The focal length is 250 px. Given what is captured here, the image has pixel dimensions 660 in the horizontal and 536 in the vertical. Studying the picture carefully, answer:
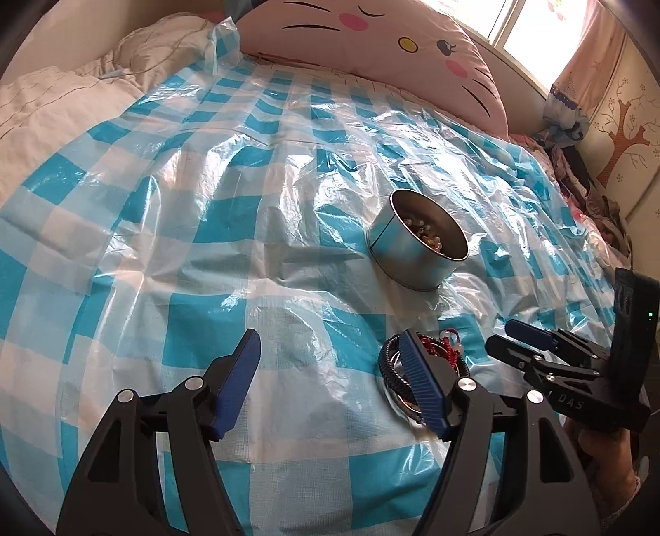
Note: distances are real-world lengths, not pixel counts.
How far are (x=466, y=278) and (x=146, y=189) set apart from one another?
0.354m

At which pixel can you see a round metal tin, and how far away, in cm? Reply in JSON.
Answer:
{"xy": [419, 251], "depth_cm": 20.6}

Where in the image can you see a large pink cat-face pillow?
(371, 45)

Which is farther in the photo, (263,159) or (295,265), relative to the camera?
(263,159)

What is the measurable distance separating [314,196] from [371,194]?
0.083m

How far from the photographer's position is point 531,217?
42.6 centimetres

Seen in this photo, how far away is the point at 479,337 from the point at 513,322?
0.040 meters

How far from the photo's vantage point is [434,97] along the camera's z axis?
0.684 m

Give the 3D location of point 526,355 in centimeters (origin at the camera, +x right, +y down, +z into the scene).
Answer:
(14.8, 6.5, 13.9)

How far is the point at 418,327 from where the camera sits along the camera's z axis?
20.4cm

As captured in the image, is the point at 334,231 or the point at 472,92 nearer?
the point at 334,231

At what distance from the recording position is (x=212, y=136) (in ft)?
0.863

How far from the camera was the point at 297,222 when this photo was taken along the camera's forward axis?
0.719ft

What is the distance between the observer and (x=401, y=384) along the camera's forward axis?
0.458ft

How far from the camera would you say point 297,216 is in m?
0.223

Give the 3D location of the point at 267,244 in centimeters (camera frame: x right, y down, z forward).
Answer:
(-4.9, -2.0, 20.2)

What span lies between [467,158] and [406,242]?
1.703 ft

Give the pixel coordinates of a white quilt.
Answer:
(54,98)

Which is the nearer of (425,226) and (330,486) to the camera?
(330,486)

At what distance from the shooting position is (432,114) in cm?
64.9

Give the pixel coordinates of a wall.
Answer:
(619, 136)
